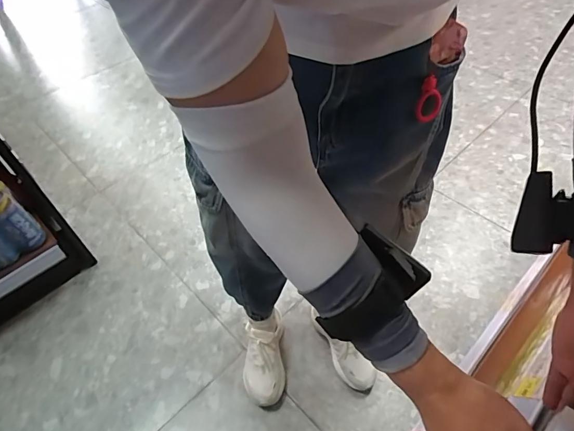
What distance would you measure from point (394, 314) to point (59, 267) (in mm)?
1063

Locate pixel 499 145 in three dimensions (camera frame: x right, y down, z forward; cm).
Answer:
(80.5, -26.3, 144.2)

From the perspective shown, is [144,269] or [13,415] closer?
[13,415]

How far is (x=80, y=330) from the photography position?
101.6cm

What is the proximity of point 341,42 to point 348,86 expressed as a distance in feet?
0.16

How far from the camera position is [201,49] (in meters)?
0.19

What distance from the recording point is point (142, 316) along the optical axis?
1.04 meters

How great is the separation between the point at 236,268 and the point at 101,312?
55.2 cm

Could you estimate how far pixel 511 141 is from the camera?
1.45 metres

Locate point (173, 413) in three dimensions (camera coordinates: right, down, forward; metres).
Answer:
(-0.262, 0.461, 0.886)

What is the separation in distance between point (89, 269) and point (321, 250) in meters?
1.10

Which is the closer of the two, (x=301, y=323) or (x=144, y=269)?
(x=301, y=323)

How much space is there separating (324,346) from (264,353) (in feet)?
0.57

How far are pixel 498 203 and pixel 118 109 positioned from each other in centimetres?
153.4

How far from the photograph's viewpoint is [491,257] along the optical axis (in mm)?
1147

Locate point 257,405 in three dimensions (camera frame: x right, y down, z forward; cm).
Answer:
(-6.8, 43.7, 87.3)

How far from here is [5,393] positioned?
92.6cm

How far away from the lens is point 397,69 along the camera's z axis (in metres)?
0.41

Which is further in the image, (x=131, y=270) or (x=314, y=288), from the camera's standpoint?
(x=131, y=270)

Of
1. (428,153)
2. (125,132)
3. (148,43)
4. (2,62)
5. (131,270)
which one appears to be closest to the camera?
(148,43)

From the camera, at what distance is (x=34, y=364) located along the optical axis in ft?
3.18

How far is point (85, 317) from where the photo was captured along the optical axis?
104.2 cm

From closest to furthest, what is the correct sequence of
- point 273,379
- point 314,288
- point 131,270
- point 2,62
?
point 314,288 → point 273,379 → point 131,270 → point 2,62
